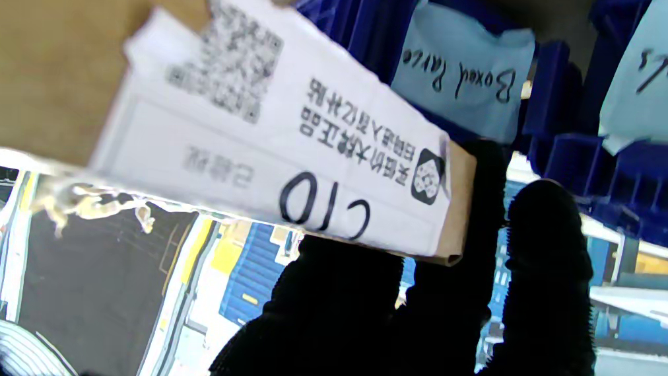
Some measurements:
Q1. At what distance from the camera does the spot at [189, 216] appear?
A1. 27.1 inches

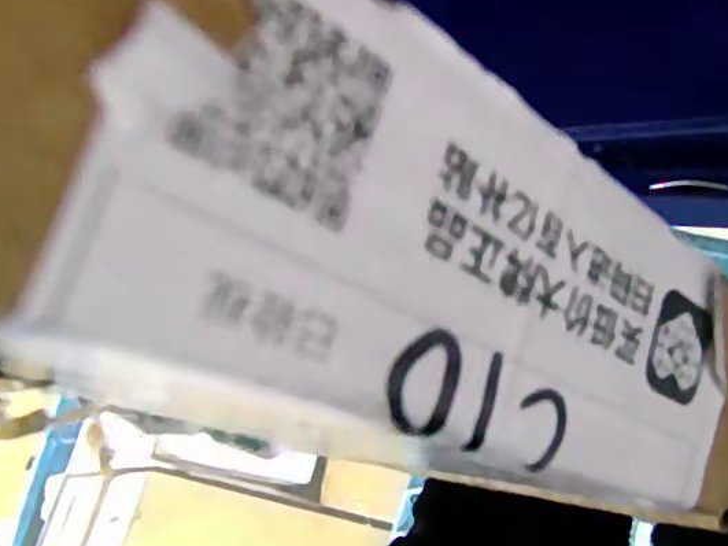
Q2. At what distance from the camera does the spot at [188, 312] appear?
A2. 2.1 inches

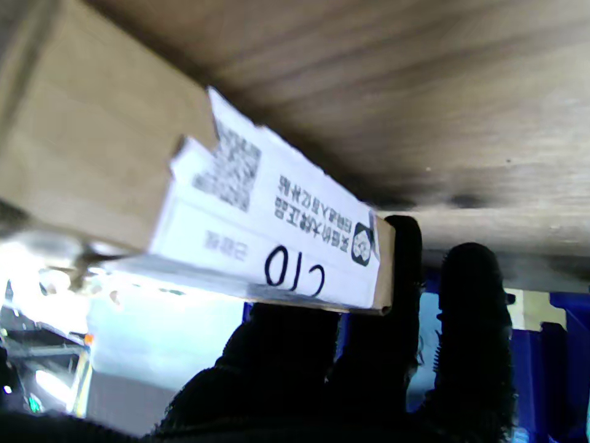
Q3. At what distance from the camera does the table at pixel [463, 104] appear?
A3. 2.3 inches

